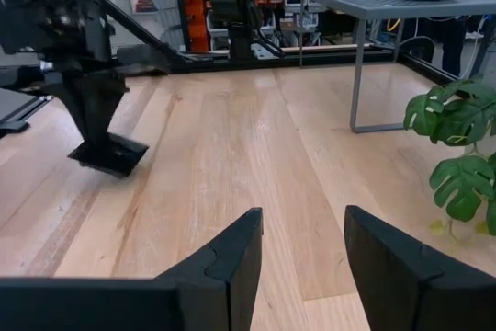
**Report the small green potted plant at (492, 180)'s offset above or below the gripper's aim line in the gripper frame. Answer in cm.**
The up/down offset of the small green potted plant at (492, 180) from the tool axis, in the gripper's frame, is 3.6 cm down.

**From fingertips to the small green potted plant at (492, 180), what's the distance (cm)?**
Around 20.7 cm to the small green potted plant at (492, 180).

